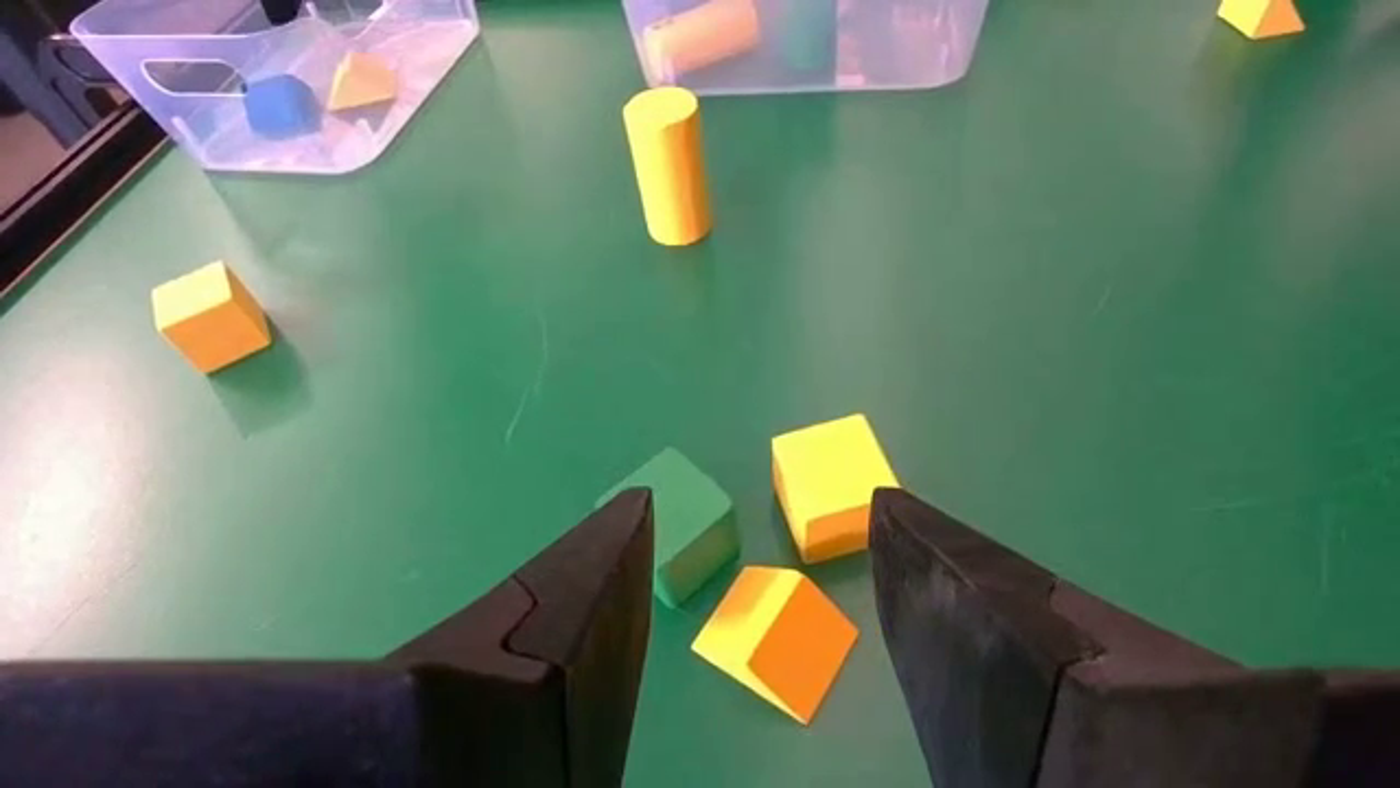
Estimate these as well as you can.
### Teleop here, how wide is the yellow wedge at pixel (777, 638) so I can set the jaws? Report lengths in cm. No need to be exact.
4

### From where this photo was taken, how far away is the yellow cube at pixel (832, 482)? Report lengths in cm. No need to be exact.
20

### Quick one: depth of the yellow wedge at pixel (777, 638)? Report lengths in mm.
190

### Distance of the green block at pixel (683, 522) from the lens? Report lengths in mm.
200

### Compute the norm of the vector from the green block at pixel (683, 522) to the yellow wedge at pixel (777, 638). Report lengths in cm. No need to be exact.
4

